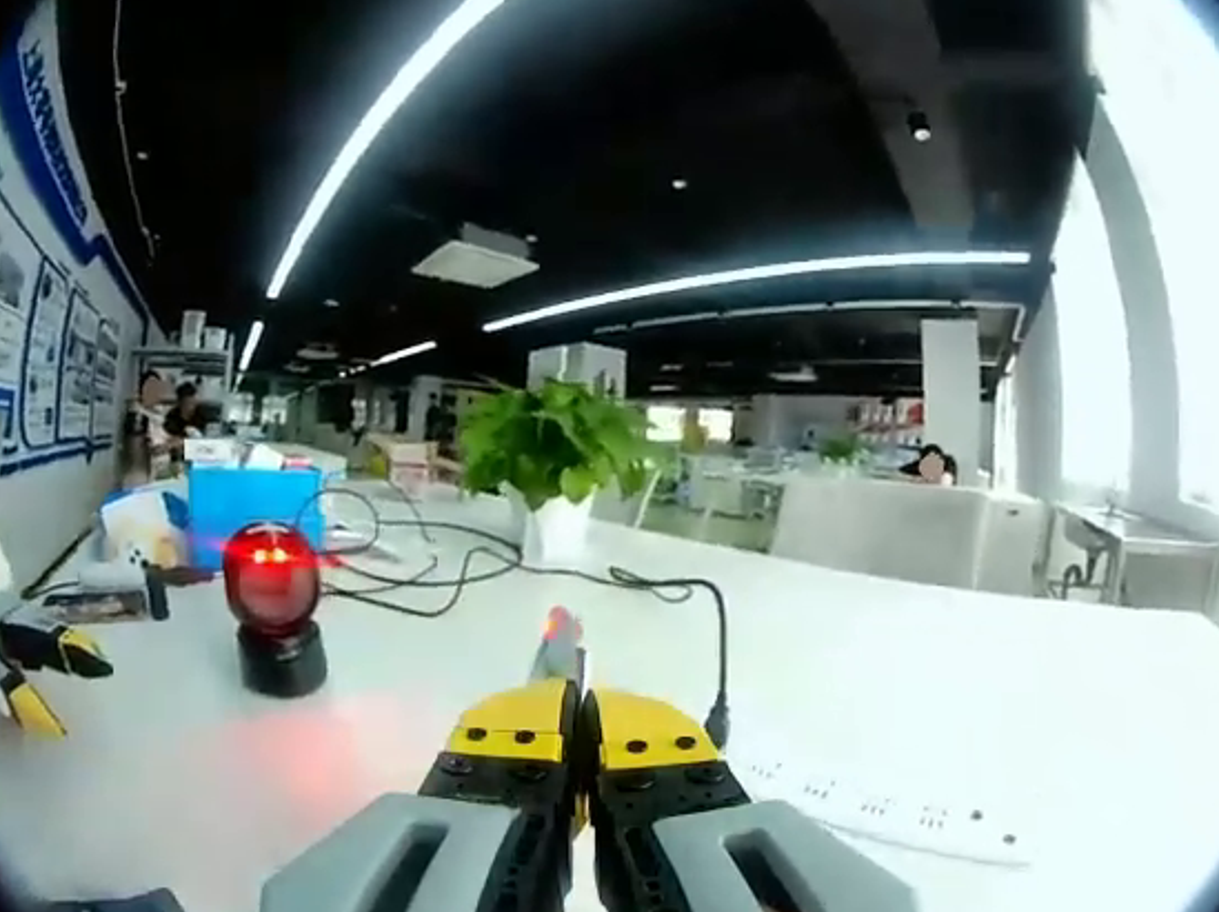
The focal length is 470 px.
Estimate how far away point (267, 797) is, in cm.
17.0
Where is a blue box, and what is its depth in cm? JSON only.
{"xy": [227, 500], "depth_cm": 50.9}
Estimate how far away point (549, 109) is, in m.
2.091
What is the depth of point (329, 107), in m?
1.788
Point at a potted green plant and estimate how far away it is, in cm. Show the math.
Pixel: (547, 444)
Opposite edges: (493, 394), (594, 495)
Size in the image = √((594 − 493)² + (495 − 394)²) = 143 px
Actual size ≈ 23.5 cm
Depth = focal length × actual size / size in the image = 470 × 23.5 / 143 = 77.2 cm
